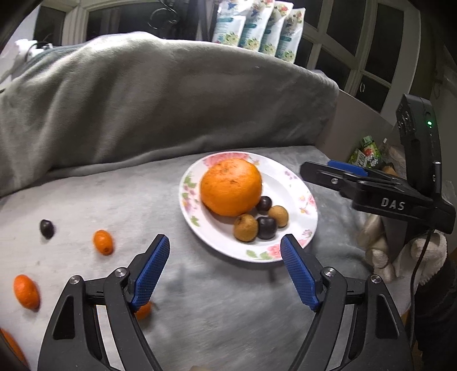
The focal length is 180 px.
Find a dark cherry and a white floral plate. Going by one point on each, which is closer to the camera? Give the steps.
Dark cherry: at (267, 224), depth: about 19.2 cm
White floral plate: at (281, 184), depth: about 25.8 cm
Depths: 19.2 < 25.8
Closer: dark cherry
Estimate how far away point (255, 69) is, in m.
0.239
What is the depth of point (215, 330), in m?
0.120
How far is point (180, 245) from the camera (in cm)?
18.1
